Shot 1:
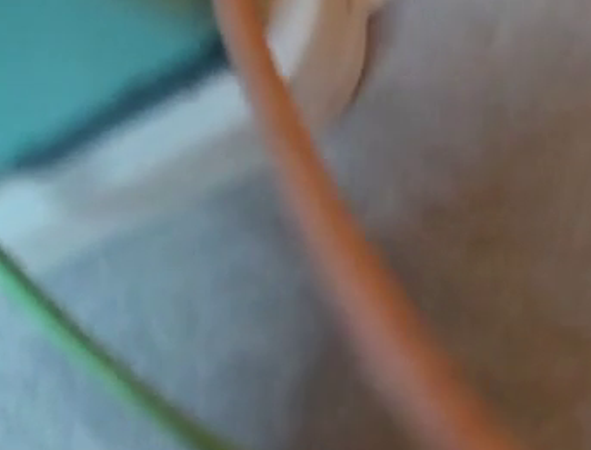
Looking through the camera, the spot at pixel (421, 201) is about 110 mm away.
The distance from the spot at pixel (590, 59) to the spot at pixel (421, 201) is 35 mm.
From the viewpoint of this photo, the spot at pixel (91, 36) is 75 mm away.
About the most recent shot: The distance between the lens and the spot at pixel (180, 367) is 120 mm.
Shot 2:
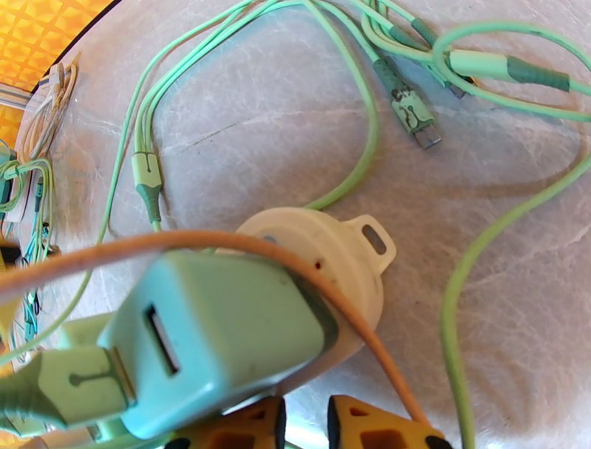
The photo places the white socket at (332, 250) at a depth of 83 mm.
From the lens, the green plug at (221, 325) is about 49 mm away.
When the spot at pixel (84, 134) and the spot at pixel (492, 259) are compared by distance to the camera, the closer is the spot at pixel (492, 259).
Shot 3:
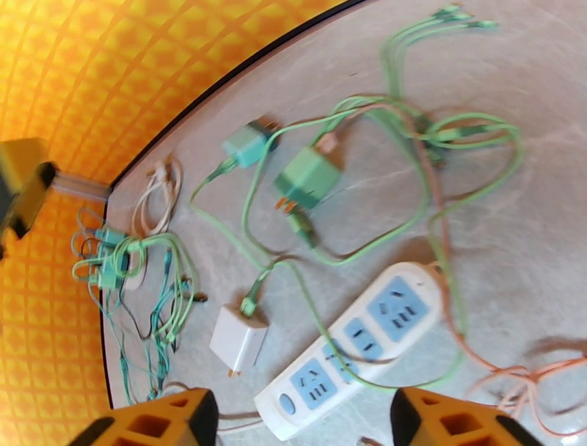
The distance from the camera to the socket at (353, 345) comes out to 209 mm.
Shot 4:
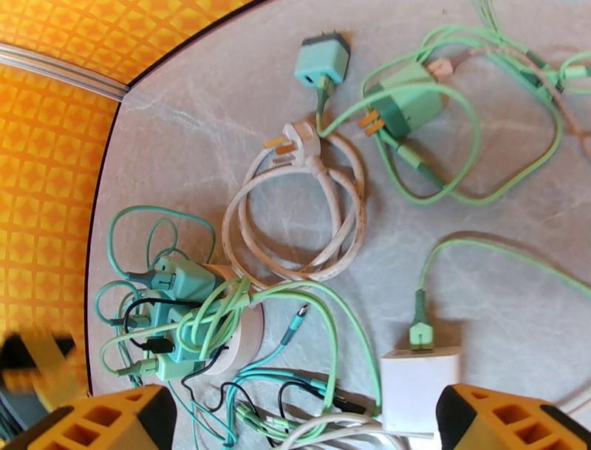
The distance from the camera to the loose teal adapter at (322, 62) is 226 mm.
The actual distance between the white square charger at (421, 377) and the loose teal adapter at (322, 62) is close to 242 mm.
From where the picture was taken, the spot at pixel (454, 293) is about 181 mm away.
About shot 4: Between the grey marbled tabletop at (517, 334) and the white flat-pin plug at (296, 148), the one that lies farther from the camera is the white flat-pin plug.
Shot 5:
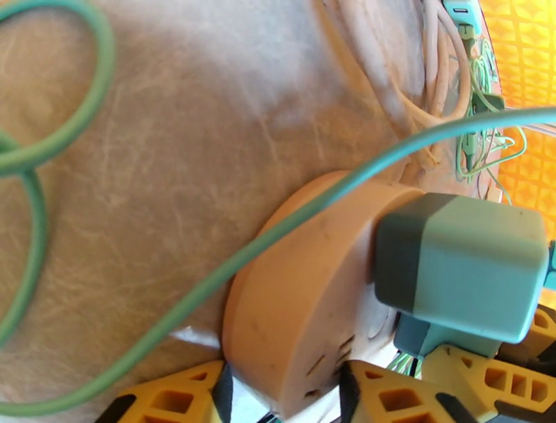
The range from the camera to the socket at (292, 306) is 72 mm.
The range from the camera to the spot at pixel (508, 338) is 50 mm.
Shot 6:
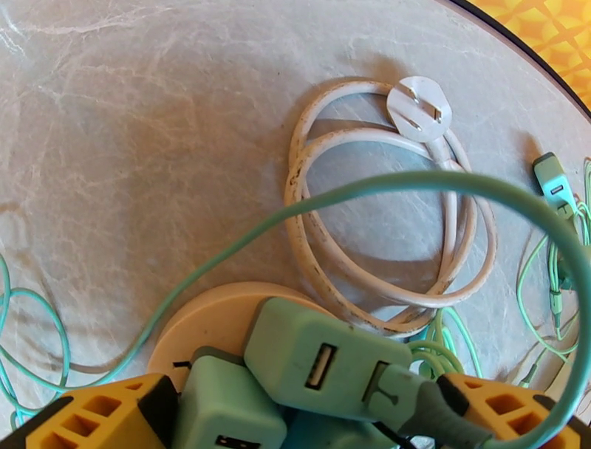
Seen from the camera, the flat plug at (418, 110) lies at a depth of 155 mm.
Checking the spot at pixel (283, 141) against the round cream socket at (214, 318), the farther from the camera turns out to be the spot at pixel (283, 141).
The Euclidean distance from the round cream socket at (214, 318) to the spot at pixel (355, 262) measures 81 mm.
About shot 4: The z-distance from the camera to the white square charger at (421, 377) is 160 mm.
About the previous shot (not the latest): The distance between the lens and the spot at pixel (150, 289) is 66 mm.
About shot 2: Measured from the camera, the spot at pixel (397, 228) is 103 mm away.
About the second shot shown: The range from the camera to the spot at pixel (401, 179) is 103 mm.
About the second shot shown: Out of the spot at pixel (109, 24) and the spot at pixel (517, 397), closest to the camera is the spot at pixel (517, 397).
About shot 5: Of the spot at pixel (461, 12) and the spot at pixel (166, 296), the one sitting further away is the spot at pixel (461, 12).
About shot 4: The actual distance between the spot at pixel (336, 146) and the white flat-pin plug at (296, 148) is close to 32 mm.
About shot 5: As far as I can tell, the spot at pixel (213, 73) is 61 mm from the camera.
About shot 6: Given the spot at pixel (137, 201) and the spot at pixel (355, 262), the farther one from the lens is the spot at pixel (355, 262).
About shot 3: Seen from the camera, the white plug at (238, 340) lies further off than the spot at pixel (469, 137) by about 70 mm.
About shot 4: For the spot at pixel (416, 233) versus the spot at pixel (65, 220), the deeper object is the spot at pixel (65, 220).
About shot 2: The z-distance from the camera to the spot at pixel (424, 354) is 97 mm.
